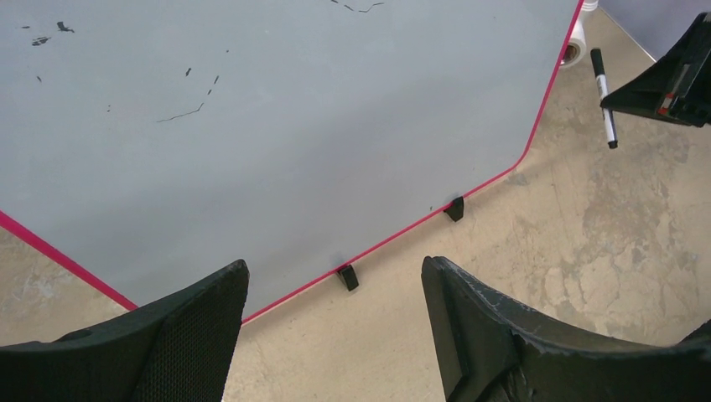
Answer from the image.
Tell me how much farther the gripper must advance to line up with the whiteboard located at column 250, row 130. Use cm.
approximately 10.2 cm
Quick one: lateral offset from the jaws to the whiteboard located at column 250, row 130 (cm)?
left 6.0 cm
